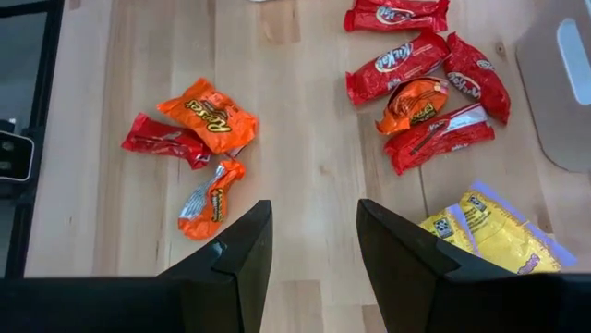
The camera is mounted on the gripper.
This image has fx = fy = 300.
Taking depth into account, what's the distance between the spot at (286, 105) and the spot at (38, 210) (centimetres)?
26.1 centimetres

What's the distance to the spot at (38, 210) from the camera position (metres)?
0.289 metres

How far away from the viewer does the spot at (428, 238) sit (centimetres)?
7.6 centimetres

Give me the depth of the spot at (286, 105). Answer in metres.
0.275 metres

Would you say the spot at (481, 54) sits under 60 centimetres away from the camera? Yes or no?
yes

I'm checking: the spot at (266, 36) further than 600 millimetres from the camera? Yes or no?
no

